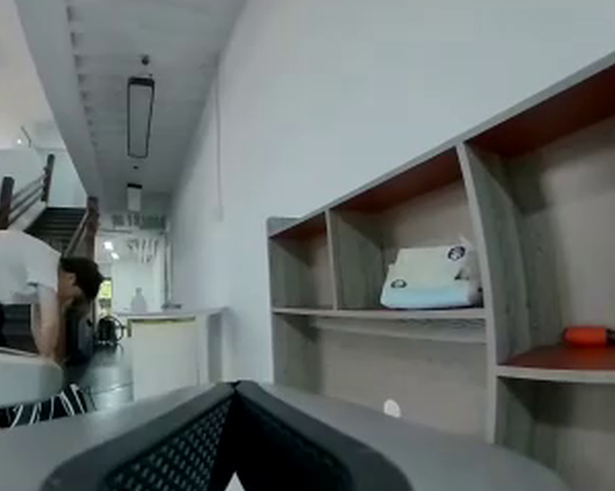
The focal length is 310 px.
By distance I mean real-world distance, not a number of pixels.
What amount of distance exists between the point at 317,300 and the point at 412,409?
396mm

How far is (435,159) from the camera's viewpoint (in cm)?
42.9

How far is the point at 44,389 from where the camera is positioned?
11.7 cm

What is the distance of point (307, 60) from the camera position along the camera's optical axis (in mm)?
968

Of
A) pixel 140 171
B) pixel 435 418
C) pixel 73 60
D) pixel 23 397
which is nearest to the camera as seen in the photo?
pixel 23 397

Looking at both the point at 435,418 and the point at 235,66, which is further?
the point at 235,66

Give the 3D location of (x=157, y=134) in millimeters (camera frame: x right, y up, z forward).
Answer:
(-1535, 1175, 2867)

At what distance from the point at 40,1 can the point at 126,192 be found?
3087 mm

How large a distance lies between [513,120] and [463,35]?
0.930 ft

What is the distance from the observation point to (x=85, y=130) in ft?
8.04

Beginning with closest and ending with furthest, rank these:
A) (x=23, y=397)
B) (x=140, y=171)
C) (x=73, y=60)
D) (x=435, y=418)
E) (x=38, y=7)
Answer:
1. (x=23, y=397)
2. (x=435, y=418)
3. (x=38, y=7)
4. (x=73, y=60)
5. (x=140, y=171)

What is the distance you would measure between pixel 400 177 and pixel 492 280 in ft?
0.70

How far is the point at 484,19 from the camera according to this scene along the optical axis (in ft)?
1.46

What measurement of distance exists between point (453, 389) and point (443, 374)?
31mm

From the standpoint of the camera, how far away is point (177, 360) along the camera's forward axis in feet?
3.87

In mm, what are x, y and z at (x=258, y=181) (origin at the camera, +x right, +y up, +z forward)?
(-213, 283, 1340)

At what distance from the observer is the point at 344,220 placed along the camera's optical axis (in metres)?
0.64

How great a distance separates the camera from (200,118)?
265.4cm

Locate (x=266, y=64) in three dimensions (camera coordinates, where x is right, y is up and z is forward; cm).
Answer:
(-16.2, 82.9, 128.9)

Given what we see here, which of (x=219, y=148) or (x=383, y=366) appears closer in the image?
(x=383, y=366)

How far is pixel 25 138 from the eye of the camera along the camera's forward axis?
12.778 feet

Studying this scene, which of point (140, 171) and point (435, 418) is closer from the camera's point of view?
point (435, 418)

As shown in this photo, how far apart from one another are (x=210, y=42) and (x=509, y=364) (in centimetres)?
240.1
